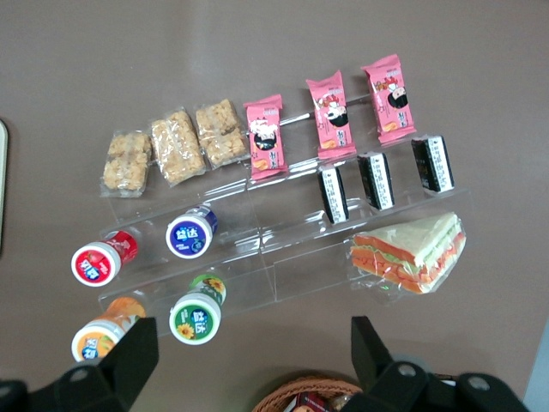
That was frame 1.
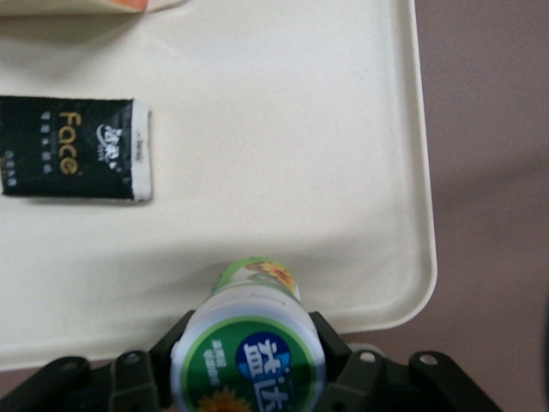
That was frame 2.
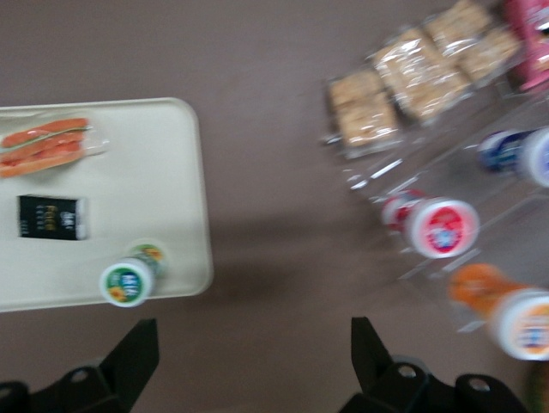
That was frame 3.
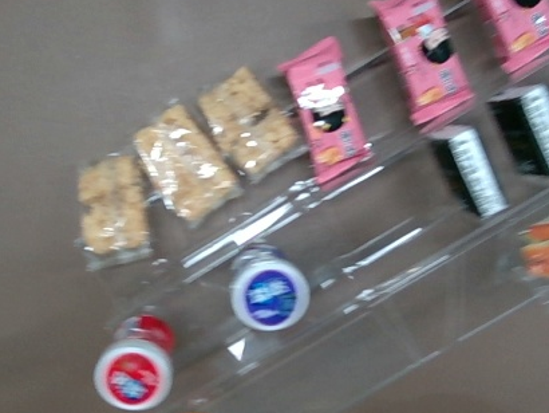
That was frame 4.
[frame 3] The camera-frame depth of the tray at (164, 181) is 441 mm.
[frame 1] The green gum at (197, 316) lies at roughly 363 mm from the camera.
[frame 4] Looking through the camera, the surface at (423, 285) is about 584 mm away.
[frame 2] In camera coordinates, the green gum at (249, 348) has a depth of 114 mm.
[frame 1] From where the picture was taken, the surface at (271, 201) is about 579 mm away.
